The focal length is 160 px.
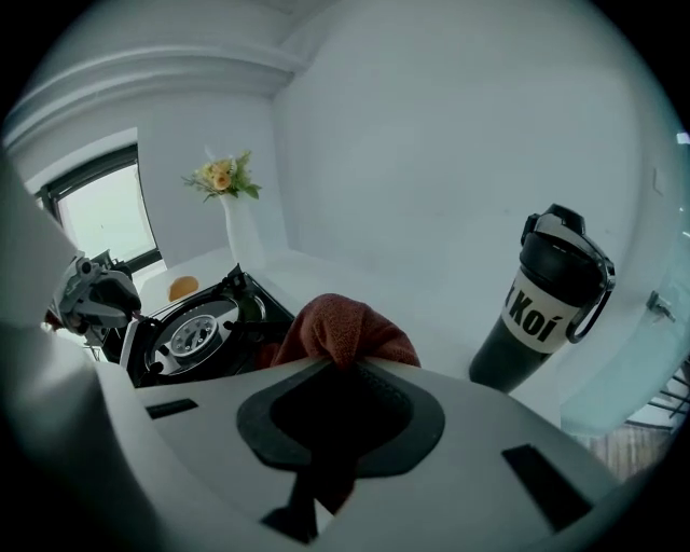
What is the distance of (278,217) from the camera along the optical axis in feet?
4.466

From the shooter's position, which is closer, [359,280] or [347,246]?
[359,280]

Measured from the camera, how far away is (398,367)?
8.4cm

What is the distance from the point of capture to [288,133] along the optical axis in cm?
92.1

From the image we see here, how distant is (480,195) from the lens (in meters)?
0.450

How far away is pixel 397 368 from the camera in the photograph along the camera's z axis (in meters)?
0.083

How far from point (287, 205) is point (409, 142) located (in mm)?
1060

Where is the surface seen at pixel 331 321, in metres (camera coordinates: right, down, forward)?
(-0.008, 0.030, 0.106)

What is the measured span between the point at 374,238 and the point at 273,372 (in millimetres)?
838

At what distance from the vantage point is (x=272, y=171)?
3.830 feet

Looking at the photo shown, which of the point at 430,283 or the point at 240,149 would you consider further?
the point at 240,149

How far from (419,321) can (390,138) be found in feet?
2.440

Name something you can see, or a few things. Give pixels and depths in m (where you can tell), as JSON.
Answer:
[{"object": "stove", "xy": [194, 334]}, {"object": "cloth", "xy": [345, 329], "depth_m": 0.104}]

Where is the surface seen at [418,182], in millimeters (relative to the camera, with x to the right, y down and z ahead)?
(311, -390, 584)

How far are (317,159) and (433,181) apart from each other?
27.87 inches

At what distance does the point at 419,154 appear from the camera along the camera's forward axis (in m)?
0.528

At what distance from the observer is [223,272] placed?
1.539 feet

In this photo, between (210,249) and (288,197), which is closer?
(210,249)
